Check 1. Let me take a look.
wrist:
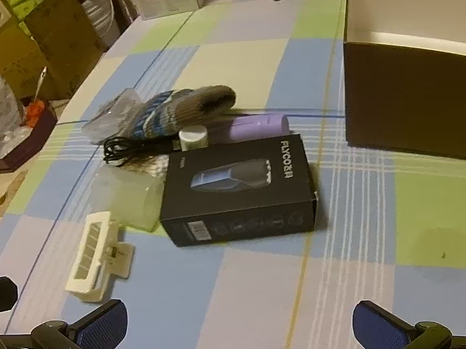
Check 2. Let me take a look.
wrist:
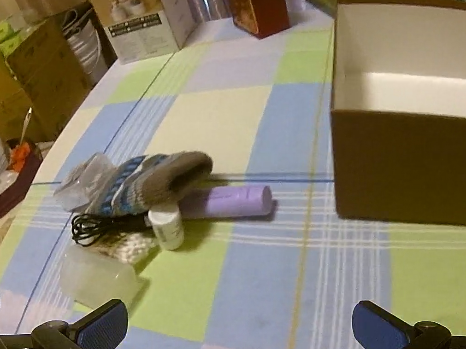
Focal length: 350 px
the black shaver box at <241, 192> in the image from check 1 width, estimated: 0.089 m.
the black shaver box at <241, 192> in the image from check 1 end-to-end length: 0.128 m.
